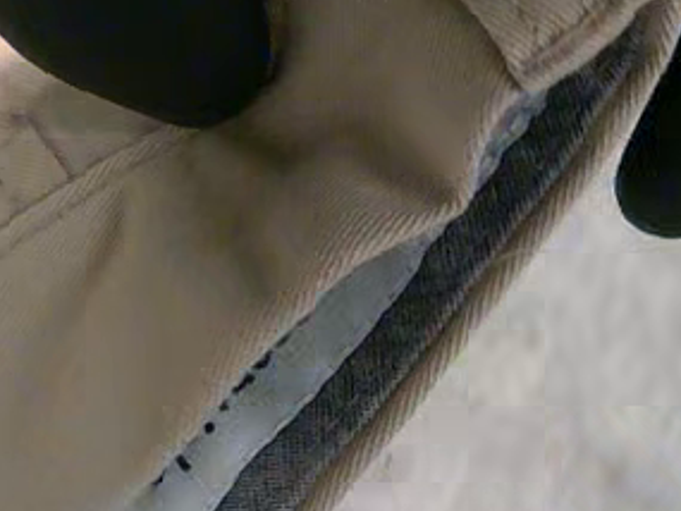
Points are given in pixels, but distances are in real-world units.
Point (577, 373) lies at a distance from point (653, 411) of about five centimetres.
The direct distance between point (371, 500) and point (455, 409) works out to eight centimetres.
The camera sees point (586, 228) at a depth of fifty-five centimetres.
